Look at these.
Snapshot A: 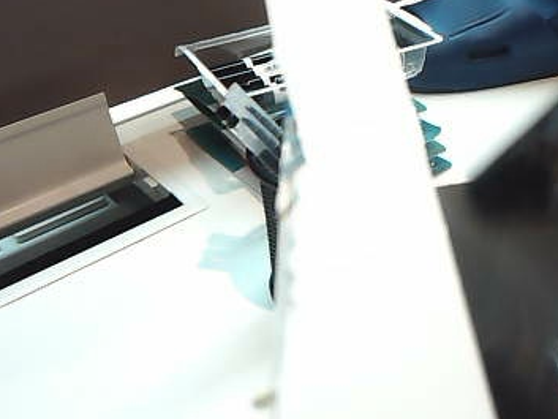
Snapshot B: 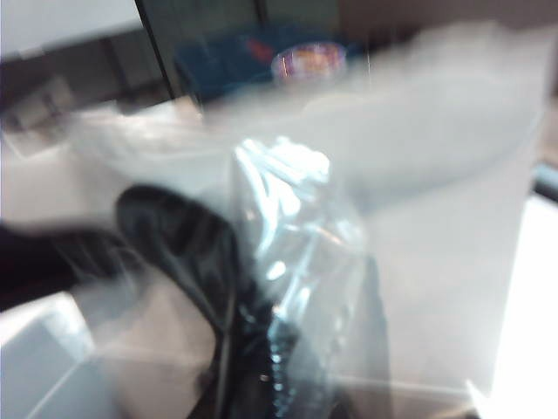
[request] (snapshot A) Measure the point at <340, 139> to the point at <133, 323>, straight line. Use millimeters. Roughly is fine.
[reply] Going straight from the point at <340, 139> to the point at <133, 323> covers 355 millimetres.
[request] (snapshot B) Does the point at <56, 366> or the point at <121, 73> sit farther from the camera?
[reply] Ranking the point at <56, 366> and the point at <121, 73> by depth, the farther comes out as the point at <121, 73>.
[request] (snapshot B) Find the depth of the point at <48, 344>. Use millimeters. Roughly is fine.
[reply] The distance between the lens and the point at <48, 344> is 116 millimetres.
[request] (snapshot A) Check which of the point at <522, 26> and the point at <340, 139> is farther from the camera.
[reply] Out of the point at <522, 26> and the point at <340, 139>, the one further from the camera is the point at <522, 26>.
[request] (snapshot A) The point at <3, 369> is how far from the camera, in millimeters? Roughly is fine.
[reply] Seen from the camera, the point at <3, 369> lies at a depth of 414 millimetres.
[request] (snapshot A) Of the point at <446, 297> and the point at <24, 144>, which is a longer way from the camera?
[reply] Looking at the point at <446, 297> and the point at <24, 144>, the one further back is the point at <24, 144>.
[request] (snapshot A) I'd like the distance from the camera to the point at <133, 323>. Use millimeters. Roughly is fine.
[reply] The camera's distance to the point at <133, 323> comes out to 431 millimetres.
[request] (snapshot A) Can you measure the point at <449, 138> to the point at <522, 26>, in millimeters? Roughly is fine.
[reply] From the point at <449, 138> to the point at <522, 26> it is 129 millimetres.
